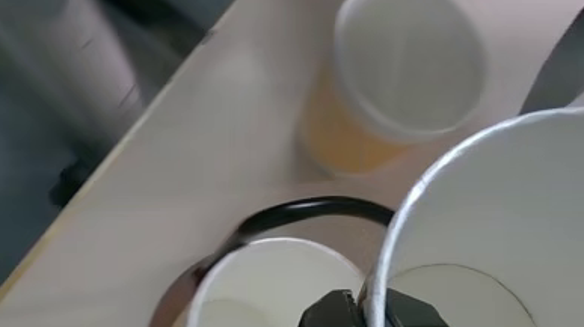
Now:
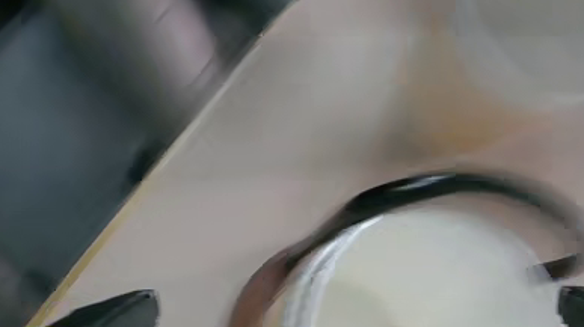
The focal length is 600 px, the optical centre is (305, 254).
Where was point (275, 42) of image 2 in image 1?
[190, 77]
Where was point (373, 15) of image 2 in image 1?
[277, 54]
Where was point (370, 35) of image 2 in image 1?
[275, 71]
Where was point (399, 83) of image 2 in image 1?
[300, 114]
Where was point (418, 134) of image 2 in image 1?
[318, 159]
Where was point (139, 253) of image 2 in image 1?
[68, 268]
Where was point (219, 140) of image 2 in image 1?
[140, 165]
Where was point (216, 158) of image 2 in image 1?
[137, 181]
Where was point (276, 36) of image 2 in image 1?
[191, 72]
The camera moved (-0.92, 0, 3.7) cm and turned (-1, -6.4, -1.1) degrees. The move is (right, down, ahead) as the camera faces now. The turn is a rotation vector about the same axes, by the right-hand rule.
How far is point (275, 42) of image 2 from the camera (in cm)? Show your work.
Same point in image 1: (190, 77)
Lens distortion: small
Without the rotation = (190, 77) rotated by (1, 6.4, 1.1) degrees = (261, 67)
Shift in y = 67 − 42 = 25 px
Pixels from centre = 67 − 254 = -187 px
Depth = (focal length × move down − pixels from centre × move ahead) / shift = (600 × 0 − (-187) × 3.7) / 25 = (0 − (-691.9)) / 25 = 691.9 / 25 = 27.7 cm
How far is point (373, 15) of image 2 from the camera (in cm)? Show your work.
Same point in image 1: (277, 54)
Lens distortion: small
Without the rotation = (277, 54) rotated by (1, 6.4, 1.1) degrees = (348, 42)
Shift in y = 42 − 15 = 27 px
Pixels from centre = 42 − 254 = -212 px
Depth = (focal length × move down − pixels from centre × move ahead) / shift = (600 × 0 − (-212) × 3.7) / 27 = (0 − (-784.4)) / 27 = 784.4 / 27 = 29.1 cm
